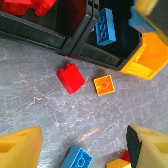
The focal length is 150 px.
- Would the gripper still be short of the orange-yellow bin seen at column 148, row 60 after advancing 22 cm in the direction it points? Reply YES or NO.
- YES.
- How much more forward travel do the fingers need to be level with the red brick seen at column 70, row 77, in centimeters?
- 13.8 cm.
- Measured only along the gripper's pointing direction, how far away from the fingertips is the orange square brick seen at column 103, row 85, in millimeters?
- 171 mm.
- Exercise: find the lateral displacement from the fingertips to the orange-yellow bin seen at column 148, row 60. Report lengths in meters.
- Right by 0.159 m.
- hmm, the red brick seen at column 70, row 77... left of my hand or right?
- Left.
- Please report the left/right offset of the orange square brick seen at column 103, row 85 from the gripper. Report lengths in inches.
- Right by 1.5 in.
